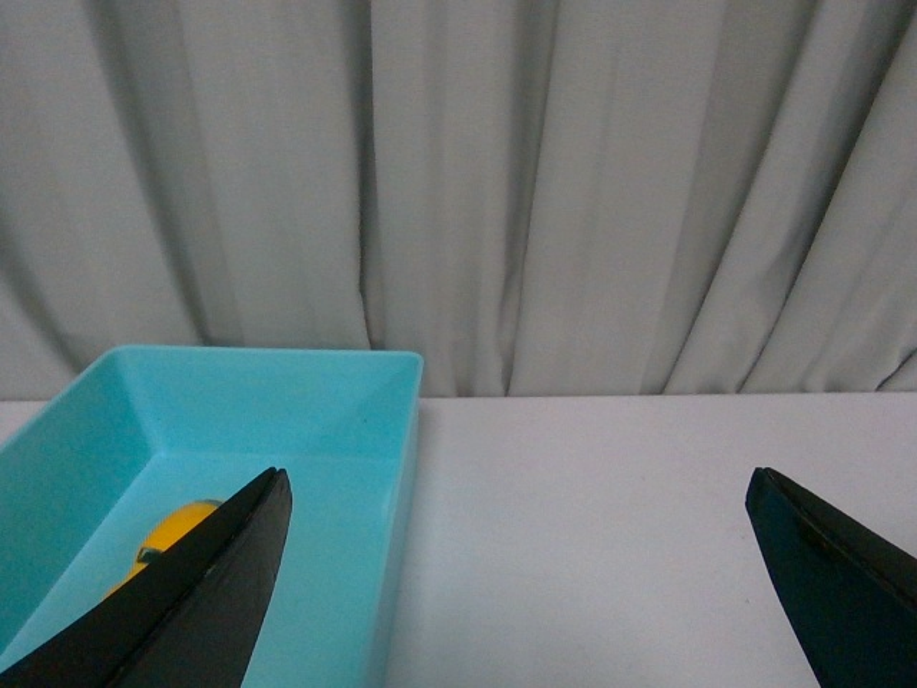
For the fingers to line up with the teal box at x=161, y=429, the hand should shift 25 centimetres to the left.
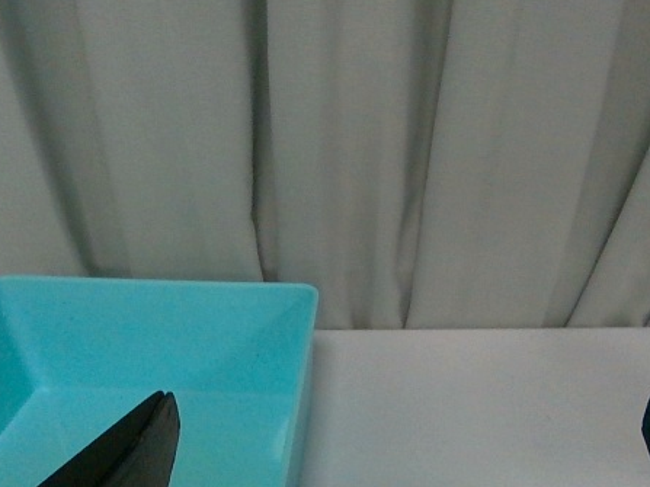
For the fingers to line up with the teal box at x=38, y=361, the hand should shift 26 centimetres to the left.
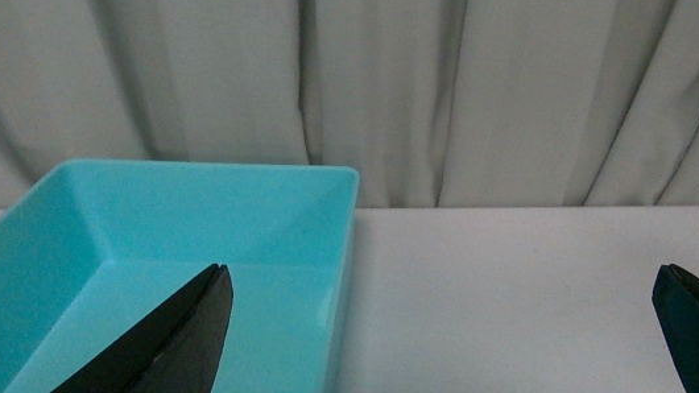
For the fingers to line up with the teal box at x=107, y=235, the hand should shift 25 centimetres to the left.
